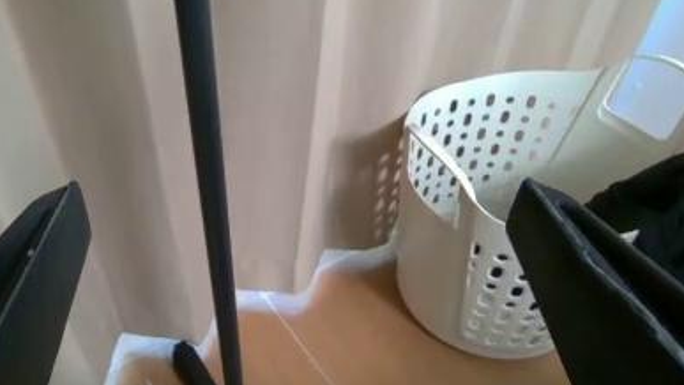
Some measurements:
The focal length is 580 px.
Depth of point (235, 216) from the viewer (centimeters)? 89.4
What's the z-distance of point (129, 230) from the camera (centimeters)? 73.8
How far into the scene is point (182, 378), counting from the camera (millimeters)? 898
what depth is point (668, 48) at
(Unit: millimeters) 1213
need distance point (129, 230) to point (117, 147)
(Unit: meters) 0.144
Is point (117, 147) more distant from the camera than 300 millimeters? Yes.
